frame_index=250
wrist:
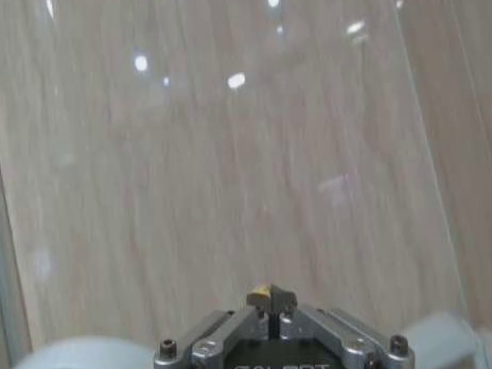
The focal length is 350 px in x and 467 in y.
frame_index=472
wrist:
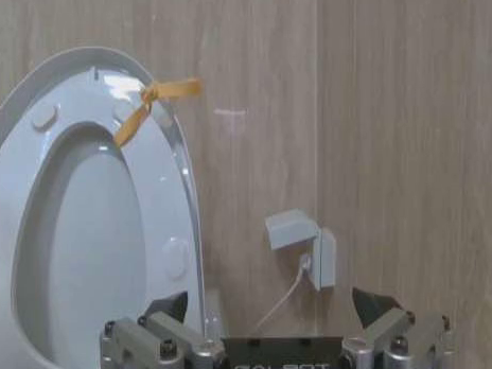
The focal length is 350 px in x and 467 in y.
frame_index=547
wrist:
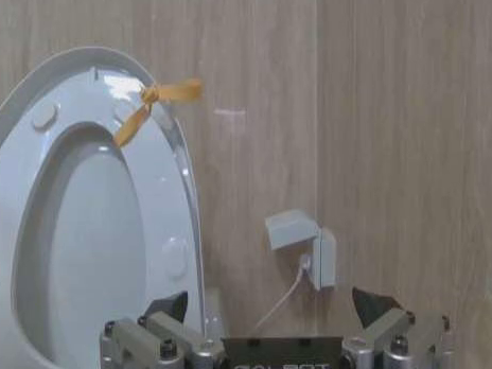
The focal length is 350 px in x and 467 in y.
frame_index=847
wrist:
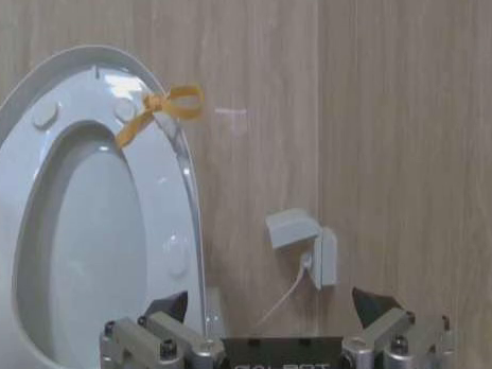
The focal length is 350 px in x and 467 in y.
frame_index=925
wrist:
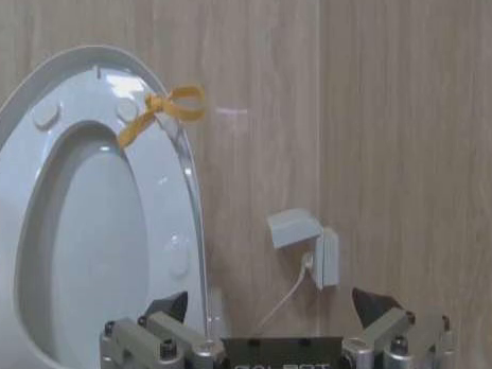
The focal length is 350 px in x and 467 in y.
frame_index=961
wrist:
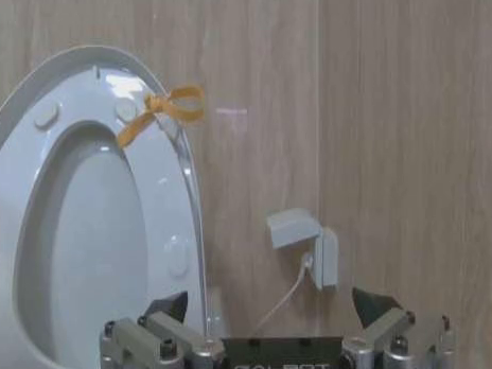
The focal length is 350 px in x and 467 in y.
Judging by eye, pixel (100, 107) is 23.2 inches from the camera.
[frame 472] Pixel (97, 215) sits 24.0 inches from the camera.
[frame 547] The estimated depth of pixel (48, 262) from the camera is 23.2 inches.
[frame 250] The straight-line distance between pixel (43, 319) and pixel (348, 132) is 23.7 inches.
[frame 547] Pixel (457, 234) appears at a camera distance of 14.7 inches.
